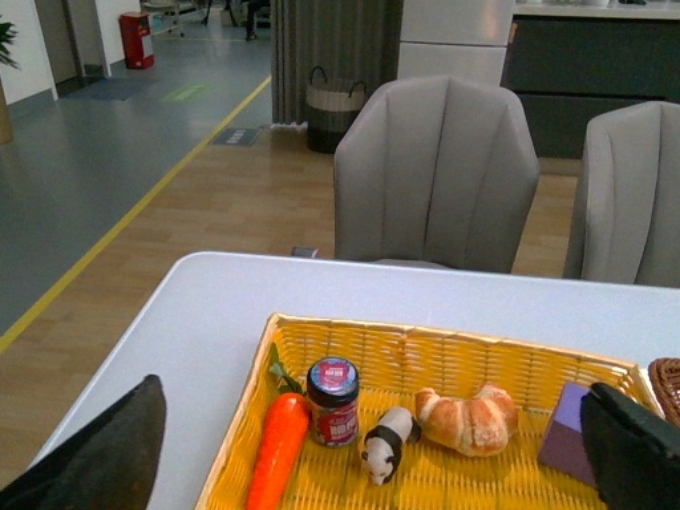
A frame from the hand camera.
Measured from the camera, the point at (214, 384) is 23 in away.
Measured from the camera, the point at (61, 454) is 3 in away.
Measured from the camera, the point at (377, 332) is 22 in away.
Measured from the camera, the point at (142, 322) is 27 in away.
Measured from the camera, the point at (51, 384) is 63 in away.
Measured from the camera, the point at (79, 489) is 3 in away.
